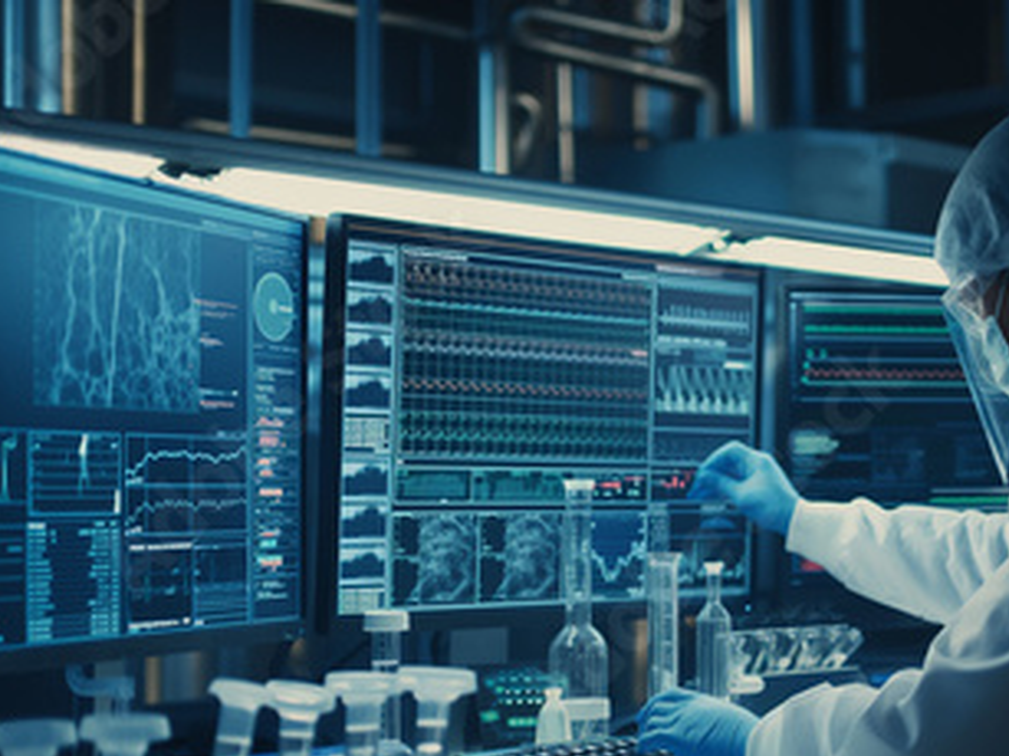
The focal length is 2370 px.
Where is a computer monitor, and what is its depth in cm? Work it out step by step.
Location: (524, 415)
Edge pixels: (333, 442), (757, 386)
Apparent size = √((757 - 333)² + (442 - 386)²) = 428 px
Physical size ≈ 43.5 cm
Depth = focal length × physical size / apparent size = 2370 × 43.5 / 428 = 240.9 cm
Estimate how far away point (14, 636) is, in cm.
191.6
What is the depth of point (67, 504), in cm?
197.0
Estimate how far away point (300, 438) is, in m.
2.238
